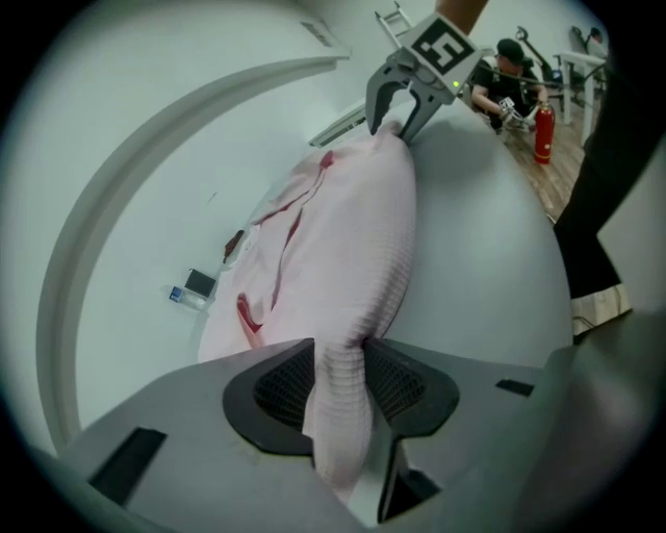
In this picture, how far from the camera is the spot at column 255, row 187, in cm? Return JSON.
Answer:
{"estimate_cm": 82.1}
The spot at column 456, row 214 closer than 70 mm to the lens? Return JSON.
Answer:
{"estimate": false}
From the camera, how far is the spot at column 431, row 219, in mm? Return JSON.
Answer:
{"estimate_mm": 120}
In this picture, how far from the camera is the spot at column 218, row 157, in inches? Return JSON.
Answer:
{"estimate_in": 25.1}
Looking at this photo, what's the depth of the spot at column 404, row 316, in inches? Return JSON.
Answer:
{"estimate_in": 3.7}
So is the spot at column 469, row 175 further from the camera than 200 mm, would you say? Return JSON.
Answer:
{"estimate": false}
